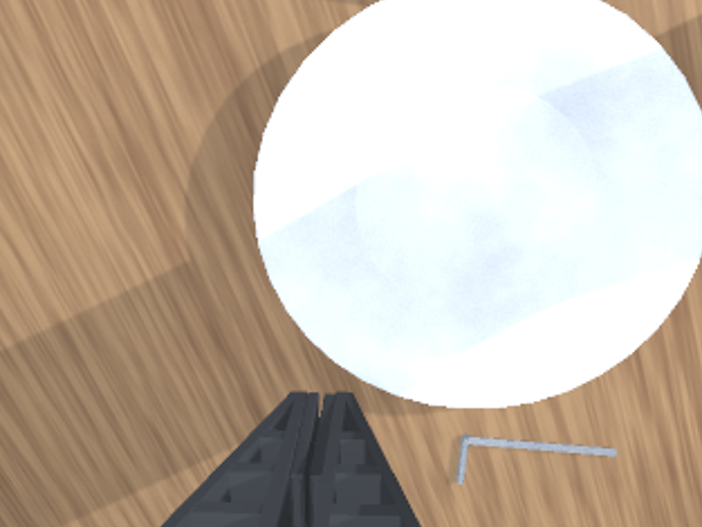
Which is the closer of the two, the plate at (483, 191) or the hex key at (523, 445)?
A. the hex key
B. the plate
B.
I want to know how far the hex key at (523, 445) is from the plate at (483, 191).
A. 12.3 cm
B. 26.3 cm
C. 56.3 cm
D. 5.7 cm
A.
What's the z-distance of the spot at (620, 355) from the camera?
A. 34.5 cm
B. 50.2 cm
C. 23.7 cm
C.
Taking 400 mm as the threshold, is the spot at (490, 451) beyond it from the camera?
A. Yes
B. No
B.
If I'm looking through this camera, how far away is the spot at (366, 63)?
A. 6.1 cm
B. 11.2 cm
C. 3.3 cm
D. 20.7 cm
D.
